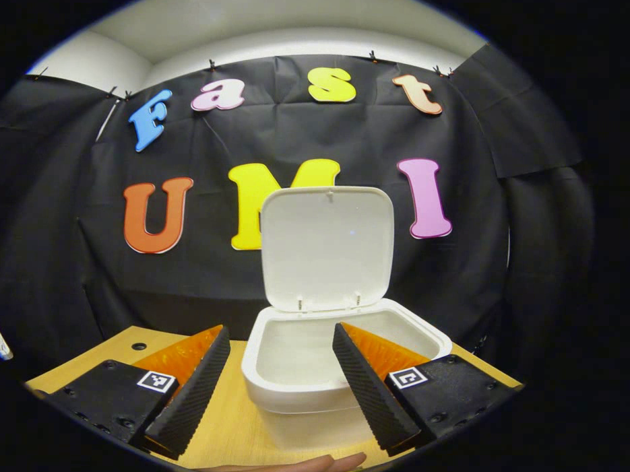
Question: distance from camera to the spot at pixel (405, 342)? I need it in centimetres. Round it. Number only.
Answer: 22

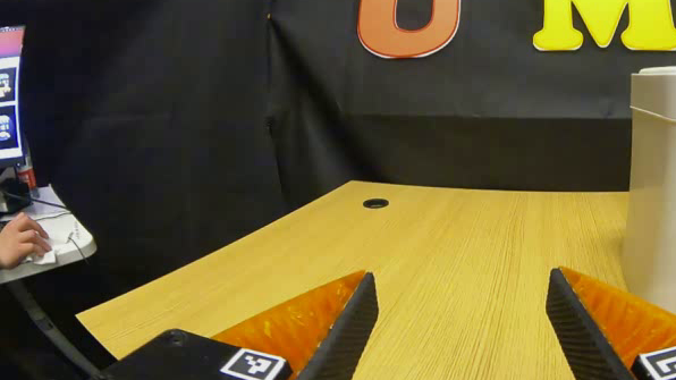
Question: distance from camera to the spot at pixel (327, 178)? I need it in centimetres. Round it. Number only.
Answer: 93

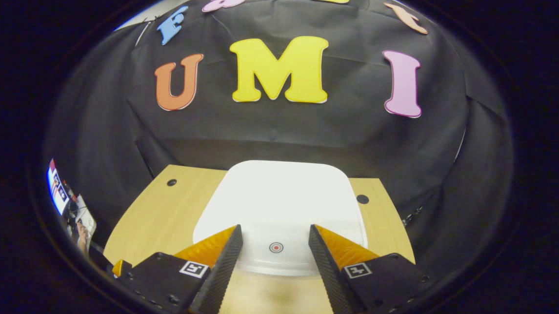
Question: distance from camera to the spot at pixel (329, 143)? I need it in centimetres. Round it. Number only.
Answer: 57

